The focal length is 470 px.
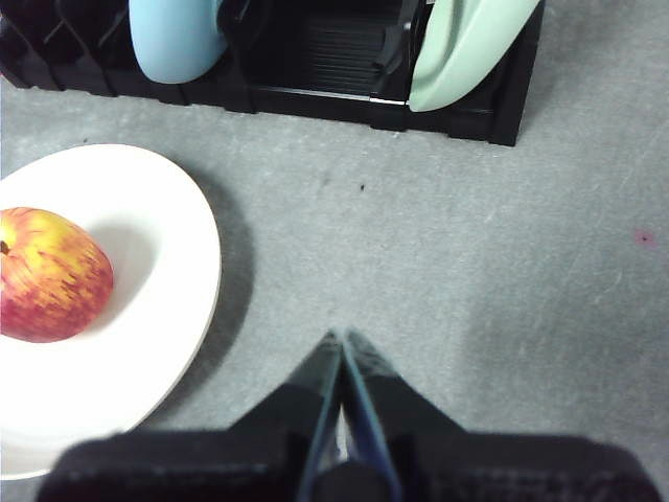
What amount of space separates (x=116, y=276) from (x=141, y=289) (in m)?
0.023

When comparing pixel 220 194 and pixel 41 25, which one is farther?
pixel 41 25

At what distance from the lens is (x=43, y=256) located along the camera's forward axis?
23.8 centimetres

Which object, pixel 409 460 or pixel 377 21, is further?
pixel 377 21

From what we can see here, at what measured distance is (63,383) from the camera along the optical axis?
271mm

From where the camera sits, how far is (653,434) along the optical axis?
21.6 centimetres

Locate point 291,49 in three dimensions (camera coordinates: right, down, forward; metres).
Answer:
(-0.038, -0.149, 0.351)

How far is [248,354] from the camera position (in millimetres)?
267

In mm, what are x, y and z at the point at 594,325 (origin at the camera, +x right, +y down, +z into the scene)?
(127, 39, 240)

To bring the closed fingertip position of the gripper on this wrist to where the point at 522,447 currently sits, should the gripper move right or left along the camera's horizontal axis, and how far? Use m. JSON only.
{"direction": "right", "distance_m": 0.022}

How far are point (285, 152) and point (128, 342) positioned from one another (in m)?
0.155

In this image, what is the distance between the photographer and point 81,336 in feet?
0.931

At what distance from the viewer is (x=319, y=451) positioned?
87 mm

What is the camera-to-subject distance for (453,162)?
29.5cm

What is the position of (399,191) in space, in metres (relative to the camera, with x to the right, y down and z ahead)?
(0.035, -0.036, 0.293)

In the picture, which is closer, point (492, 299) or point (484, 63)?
point (484, 63)

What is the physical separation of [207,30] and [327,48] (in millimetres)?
105

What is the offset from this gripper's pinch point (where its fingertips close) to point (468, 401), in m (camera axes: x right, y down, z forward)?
(0.063, 0.050, 0.102)

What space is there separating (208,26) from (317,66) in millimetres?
94

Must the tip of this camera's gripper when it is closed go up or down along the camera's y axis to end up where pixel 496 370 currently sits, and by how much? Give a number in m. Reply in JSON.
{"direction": "down", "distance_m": 0.035}

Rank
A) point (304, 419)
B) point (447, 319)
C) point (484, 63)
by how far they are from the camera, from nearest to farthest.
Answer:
point (304, 419), point (484, 63), point (447, 319)

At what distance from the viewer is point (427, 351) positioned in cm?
24.9

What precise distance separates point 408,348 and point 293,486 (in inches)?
7.65

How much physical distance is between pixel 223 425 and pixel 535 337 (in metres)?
0.170

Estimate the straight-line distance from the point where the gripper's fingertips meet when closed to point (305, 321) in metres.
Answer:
0.137

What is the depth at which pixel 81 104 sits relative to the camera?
1.228 ft

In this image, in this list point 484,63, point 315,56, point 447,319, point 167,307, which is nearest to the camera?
point 484,63
